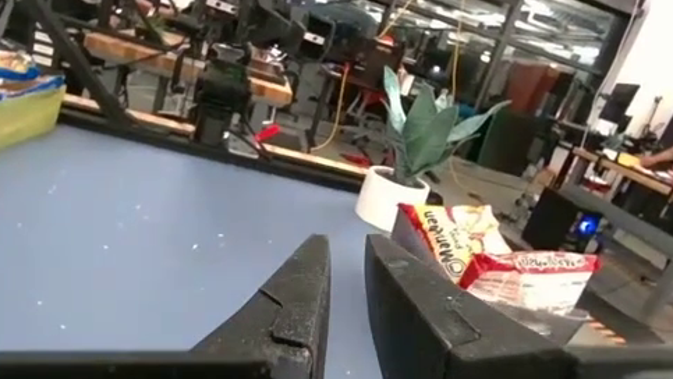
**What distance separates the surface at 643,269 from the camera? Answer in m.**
3.26 meters.

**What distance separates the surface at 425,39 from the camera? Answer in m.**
4.60 meters.

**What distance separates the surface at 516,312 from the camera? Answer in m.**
0.38 meters.

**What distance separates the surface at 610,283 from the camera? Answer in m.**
3.09 meters.

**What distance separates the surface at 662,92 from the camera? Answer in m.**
4.16 meters.

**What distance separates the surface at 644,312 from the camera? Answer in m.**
2.78 meters.

